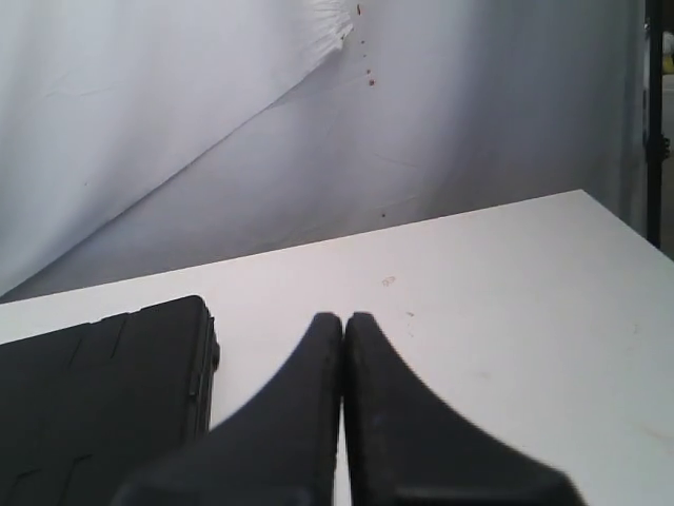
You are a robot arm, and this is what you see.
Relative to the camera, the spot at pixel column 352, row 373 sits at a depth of 9.4 centimeters.
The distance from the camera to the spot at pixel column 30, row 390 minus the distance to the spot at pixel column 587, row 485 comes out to 10.6 centimeters.
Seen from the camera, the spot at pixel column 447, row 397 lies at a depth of 42.1 centimeters.
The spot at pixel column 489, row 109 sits 90.3 centimeters from the camera.
